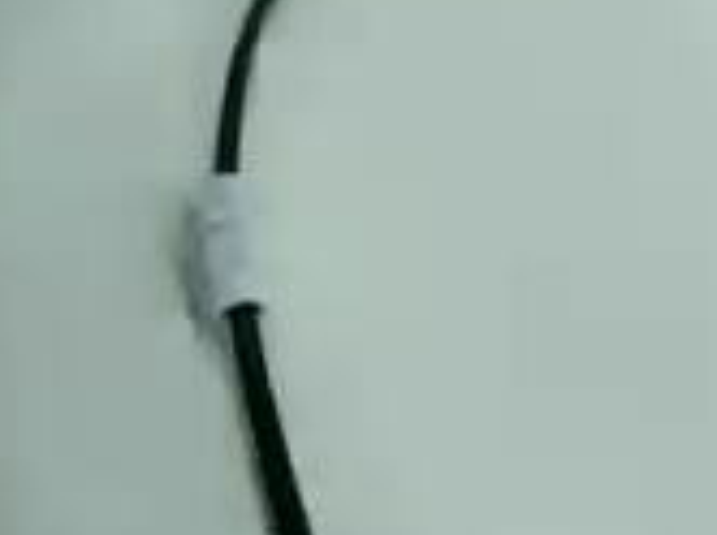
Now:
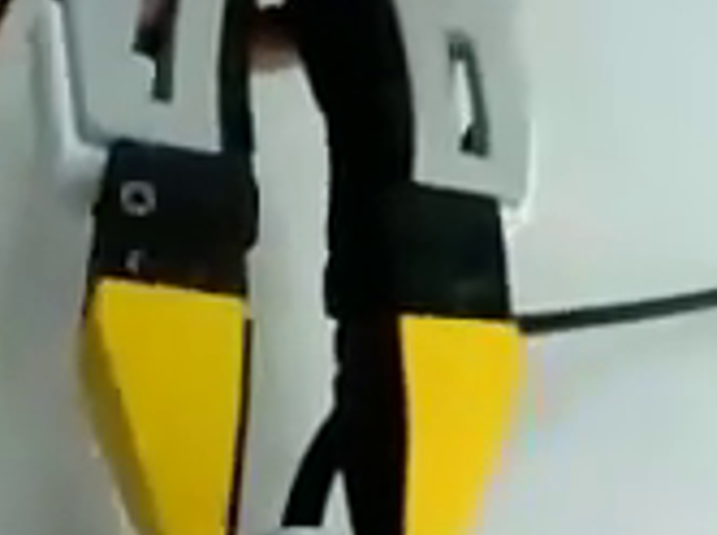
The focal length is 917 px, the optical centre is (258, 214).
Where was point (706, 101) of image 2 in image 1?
out of view
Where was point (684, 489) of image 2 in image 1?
[159, 102]
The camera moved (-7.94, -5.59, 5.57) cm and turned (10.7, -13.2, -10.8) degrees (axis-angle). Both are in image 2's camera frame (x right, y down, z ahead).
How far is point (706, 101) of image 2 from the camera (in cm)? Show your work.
Same point in image 1: out of view, so can't triangulate
Estimated depth ≈ 38.3 cm
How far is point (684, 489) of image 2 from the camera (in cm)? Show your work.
Same point in image 1: (159, 102)
Lens distortion: too large to triangulate
Estimated depth ≈ 22.0 cm
